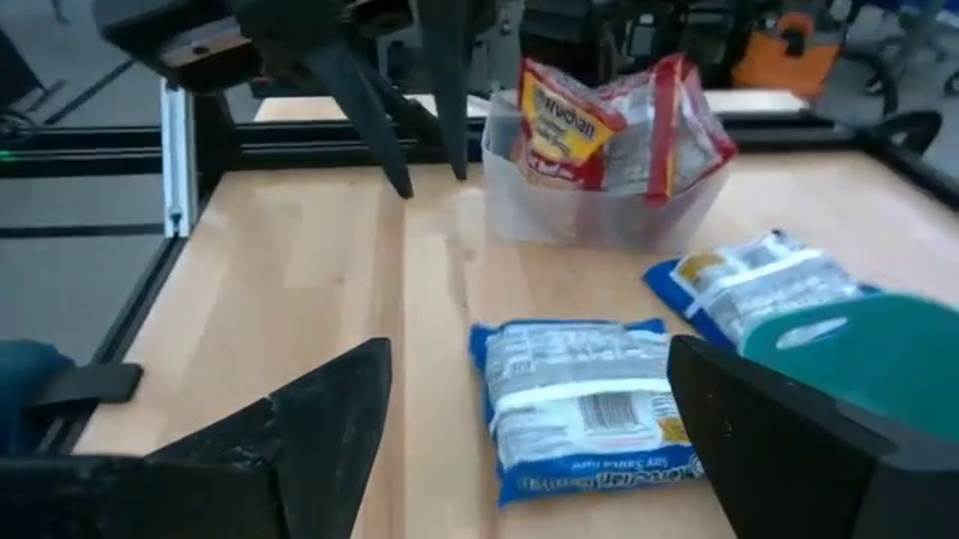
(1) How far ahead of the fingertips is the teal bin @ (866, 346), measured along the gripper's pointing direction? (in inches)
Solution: About 5.9 in, forward only.
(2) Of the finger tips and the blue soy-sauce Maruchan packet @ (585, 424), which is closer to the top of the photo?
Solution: The finger tips are closer to the top edge than the blue soy-sauce Maruchan packet @ (585, 424).
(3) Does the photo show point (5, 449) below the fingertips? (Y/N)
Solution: Y.
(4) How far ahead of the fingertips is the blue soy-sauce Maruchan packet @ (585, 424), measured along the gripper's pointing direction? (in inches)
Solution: About 4.3 in, forward only.
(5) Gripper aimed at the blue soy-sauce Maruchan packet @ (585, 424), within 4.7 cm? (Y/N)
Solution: N.
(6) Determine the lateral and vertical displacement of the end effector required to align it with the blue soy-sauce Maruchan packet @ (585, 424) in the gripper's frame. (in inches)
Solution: Move the gripper 1.7 in to the right and 4.2 in down.
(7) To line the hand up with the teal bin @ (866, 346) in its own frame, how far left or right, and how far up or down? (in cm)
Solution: In the tool frame, pointing the fingers straight at the teal bin @ (866, 346) calls for a shift of 21.3 cm to the right and 8.3 cm down.
